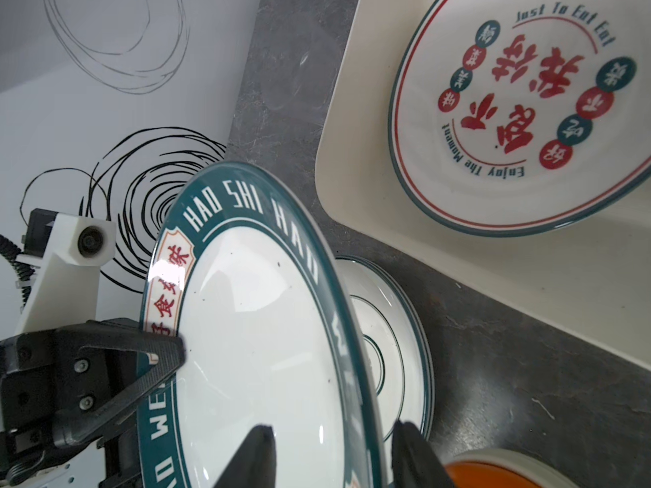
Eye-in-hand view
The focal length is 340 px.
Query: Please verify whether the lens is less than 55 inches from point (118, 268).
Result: yes
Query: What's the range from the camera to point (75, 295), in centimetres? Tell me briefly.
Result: Looking through the camera, point (75, 295) is about 24.1 centimetres away.
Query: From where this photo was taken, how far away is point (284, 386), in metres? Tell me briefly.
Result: Point (284, 386) lies at roughly 0.149 metres from the camera.
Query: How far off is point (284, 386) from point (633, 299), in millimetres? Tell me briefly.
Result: Point (284, 386) lies at a distance from point (633, 299) of about 196 millimetres.
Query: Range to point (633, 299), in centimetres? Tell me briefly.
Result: The camera is separated from point (633, 299) by 18.3 centimetres.
